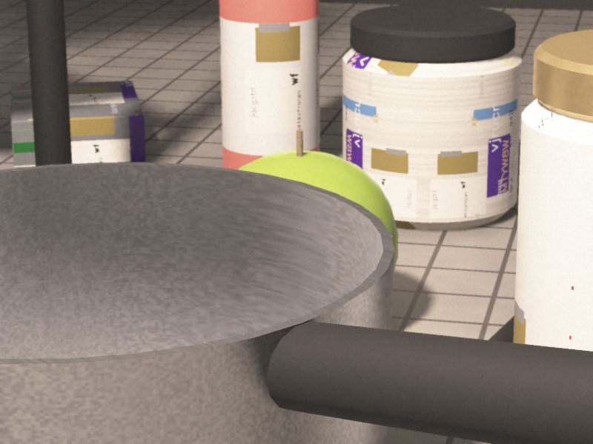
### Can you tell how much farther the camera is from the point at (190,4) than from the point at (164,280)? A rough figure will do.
84 centimetres.

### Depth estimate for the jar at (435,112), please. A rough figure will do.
73 centimetres.

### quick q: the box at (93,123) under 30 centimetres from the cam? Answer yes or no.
No.

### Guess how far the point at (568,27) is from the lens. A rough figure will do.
125 centimetres.

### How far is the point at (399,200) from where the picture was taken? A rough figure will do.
74 centimetres.

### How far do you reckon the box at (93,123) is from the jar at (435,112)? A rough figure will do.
22 centimetres.

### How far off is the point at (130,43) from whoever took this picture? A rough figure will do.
120 centimetres.

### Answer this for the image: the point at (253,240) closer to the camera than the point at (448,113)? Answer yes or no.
Yes.

